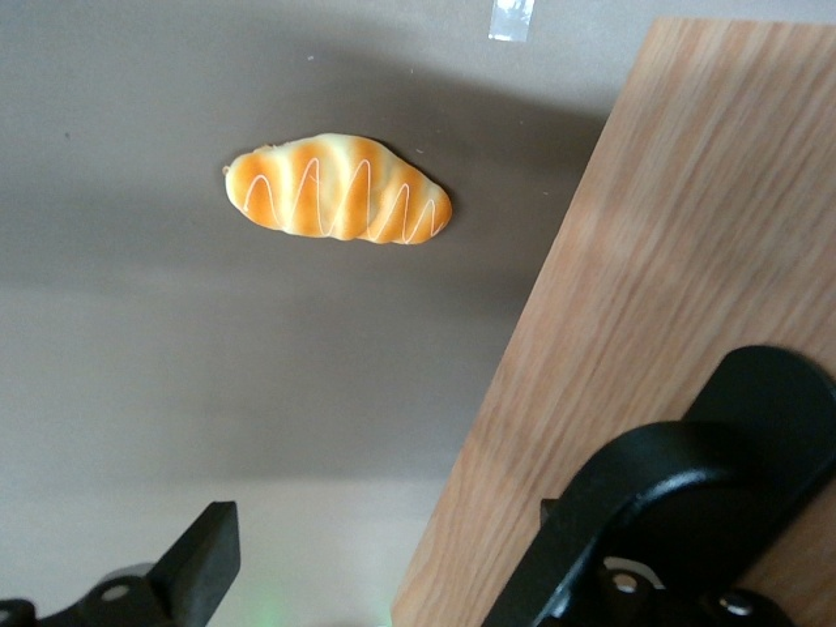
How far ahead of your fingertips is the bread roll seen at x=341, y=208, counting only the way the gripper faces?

Around 14.5 cm

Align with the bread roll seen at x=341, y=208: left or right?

Left

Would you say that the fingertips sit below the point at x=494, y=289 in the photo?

Yes

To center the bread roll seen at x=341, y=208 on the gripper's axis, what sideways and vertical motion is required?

Left by 3.3 cm, up by 9.4 cm

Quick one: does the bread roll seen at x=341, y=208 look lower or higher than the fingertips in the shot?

Higher

